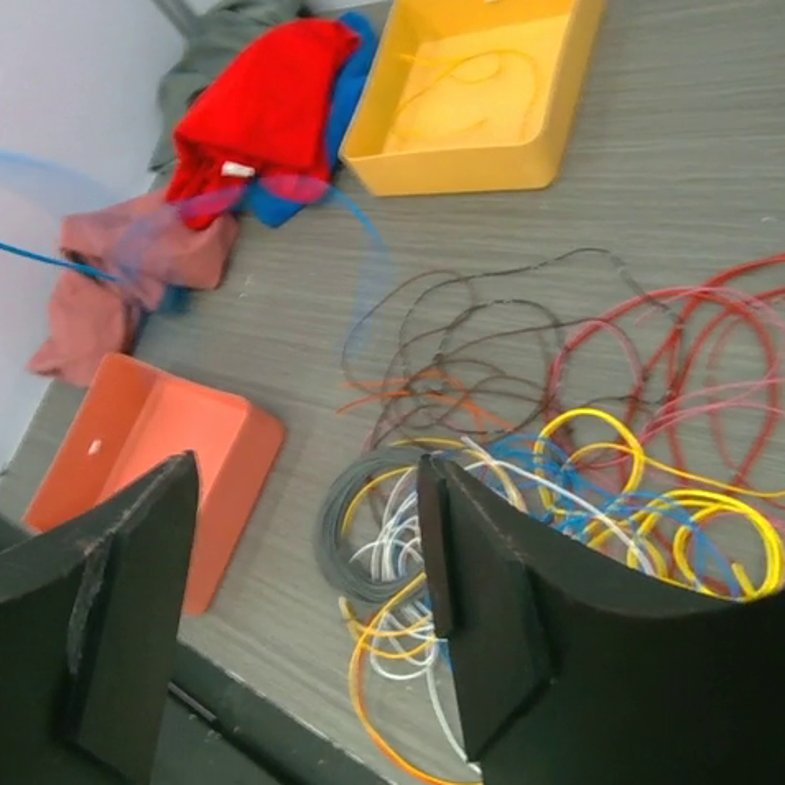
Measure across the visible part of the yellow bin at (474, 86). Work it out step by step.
Physical size ≈ 19.0 cm
Opposite edges: (362, 97), (578, 97)
Size in the image = 578 − 362 = 216 px
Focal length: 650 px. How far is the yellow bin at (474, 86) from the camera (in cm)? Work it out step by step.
Distance = focal length × physical size / size in the image = 650 × 19.0 / 216 = 57.2 cm
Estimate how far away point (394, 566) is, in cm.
46.3
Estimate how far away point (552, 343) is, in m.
0.47
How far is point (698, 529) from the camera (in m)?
0.38
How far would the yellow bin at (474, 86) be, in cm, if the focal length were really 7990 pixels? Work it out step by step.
Distance = focal length × physical size / size in the image = 7990 × 19.0 / 216 = 702.8 cm
